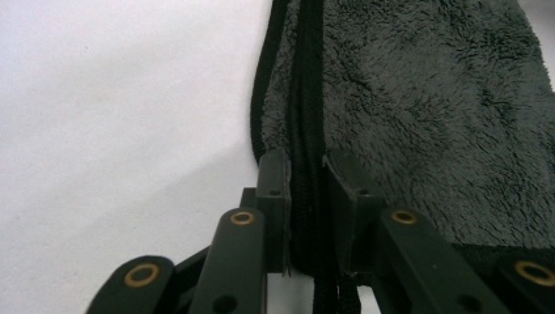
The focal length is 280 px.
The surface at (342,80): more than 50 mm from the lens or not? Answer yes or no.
Yes.
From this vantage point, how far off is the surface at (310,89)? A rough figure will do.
115 mm.
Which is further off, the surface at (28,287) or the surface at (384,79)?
The surface at (384,79).
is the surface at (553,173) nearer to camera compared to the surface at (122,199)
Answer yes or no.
No.
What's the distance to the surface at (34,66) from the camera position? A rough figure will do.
115 mm.
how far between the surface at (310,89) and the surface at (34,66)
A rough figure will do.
114 mm.
